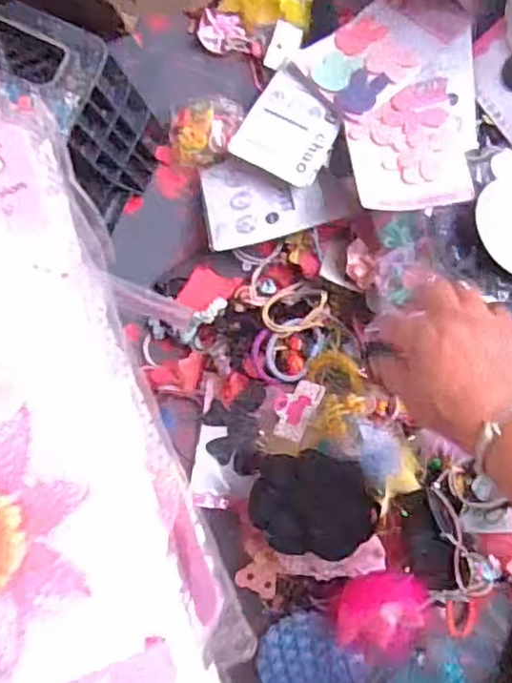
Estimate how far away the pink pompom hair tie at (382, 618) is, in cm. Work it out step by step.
Opposite edges: (334, 612), (429, 612)
True size: about 8.1 cm
Apparent size = 429 - 334 = 95 px
Focal length: about 680 px
Depth = focal length * true size / apparent size = 680 * 8.1 / 95 = 58.0 cm
